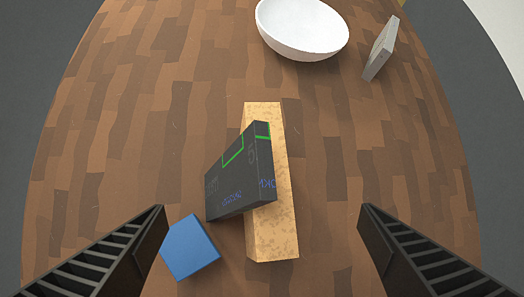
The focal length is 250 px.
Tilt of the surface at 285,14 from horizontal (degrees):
50
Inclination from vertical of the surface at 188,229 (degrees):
90
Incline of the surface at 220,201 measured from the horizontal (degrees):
72
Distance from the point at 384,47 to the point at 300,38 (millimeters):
144
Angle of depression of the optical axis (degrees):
66
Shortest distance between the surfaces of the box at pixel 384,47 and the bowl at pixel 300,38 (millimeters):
50
